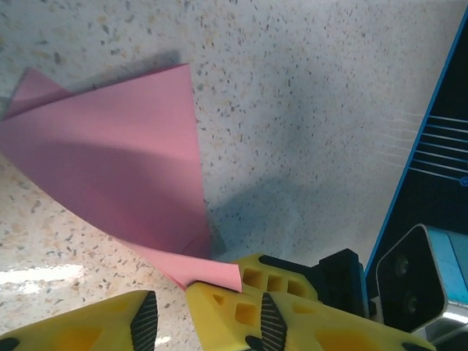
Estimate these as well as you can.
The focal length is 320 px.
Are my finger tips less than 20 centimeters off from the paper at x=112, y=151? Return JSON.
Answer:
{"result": true}
